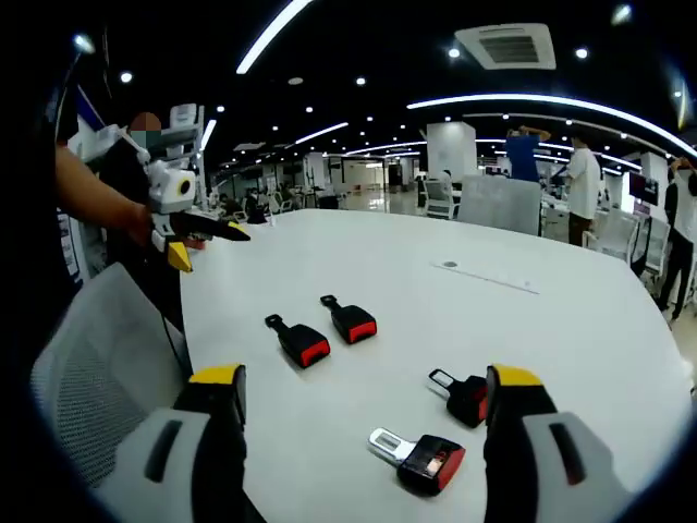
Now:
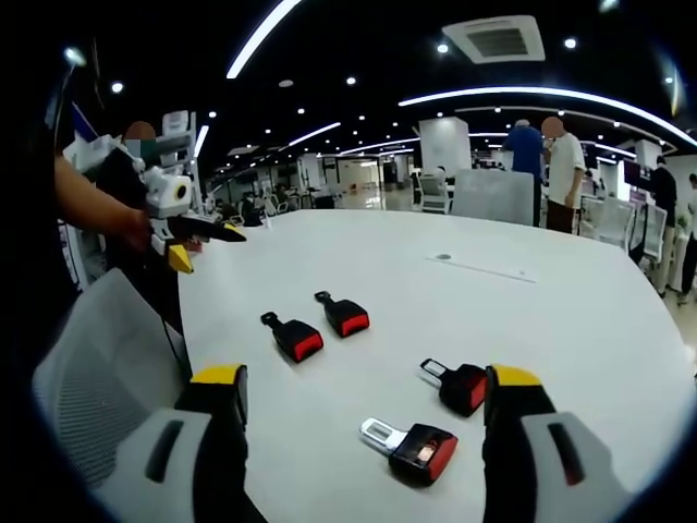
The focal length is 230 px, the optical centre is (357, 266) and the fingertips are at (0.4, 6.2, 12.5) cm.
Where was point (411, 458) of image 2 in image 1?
[421, 469]
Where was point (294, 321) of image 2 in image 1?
[300, 326]
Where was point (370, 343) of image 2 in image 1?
[378, 351]
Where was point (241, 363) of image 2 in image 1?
[239, 363]
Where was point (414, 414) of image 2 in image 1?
[422, 424]
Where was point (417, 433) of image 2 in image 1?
[426, 443]
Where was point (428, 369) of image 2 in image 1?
[436, 380]
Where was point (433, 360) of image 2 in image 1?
[442, 370]
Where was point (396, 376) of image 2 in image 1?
[404, 386]
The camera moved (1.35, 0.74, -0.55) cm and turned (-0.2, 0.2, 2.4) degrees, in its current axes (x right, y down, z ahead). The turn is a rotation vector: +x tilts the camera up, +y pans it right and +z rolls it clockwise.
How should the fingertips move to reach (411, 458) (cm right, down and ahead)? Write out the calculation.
In image 1: (421, 469)
Lens distortion: too large to triangulate
Estimated depth ~ 12.8 cm
Right of the camera ~ 4.3 cm
Down from the camera ~ 15.0 cm
From the fingertips = (right, down, depth) - fingertips = (4.3, 15.0, 12.8) - (0.4, 6.2, 12.5) = (3.9, 8.8, 0.3) cm
Would closing now pinch that exact spot? no
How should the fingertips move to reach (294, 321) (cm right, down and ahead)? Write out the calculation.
In image 1: (300, 326)
Lens distortion: small
Corrected for the turn = (300, 326) rotated by (0.2, -0.2, -2.4) degrees = (302, 328)
Disparity in x = 302 - 294 = 8 px, too small to triangulate
Estimated depth ~ 32.8 cm
Right of the camera ~ -9.3 cm
Down from the camera ~ 8.3 cm
From the fingertips = (right, down, depth) - fingertips = (-9.3, 8.3, 32.8) - (0.4, 6.2, 12.5) = (-9.7, 2.1, 20.3) cm
Would closing now pinch that exact spot? no
